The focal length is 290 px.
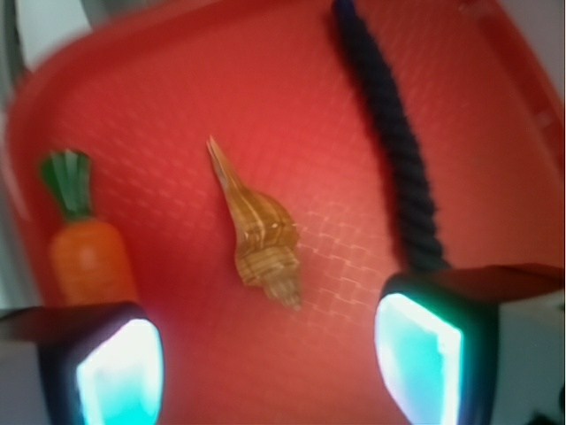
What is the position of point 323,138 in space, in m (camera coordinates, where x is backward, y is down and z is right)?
(-0.152, -0.041, 0.028)

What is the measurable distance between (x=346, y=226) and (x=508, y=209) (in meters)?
0.10

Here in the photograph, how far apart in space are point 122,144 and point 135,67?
0.146 ft

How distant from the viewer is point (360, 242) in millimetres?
145

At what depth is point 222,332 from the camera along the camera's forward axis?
13.4 centimetres

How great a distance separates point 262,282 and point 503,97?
183 millimetres

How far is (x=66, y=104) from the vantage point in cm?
14.6

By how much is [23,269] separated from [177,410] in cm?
9.9

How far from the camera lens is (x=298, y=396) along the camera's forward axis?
132 mm

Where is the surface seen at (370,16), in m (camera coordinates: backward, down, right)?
(-0.167, -0.120, 0.061)

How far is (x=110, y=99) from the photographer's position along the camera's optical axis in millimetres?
148

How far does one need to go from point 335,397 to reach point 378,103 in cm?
14.5

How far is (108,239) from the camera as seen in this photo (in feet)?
0.39

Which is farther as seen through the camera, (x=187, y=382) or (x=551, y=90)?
(x=551, y=90)

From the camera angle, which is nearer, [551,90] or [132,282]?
[132,282]

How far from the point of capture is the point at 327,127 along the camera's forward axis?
6.02 inches

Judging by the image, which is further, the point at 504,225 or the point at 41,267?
the point at 504,225

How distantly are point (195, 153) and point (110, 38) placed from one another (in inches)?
2.92

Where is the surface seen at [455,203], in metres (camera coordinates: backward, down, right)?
(-0.152, -0.007, 0.100)

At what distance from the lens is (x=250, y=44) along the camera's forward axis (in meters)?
0.16

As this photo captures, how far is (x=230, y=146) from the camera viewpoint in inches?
5.83
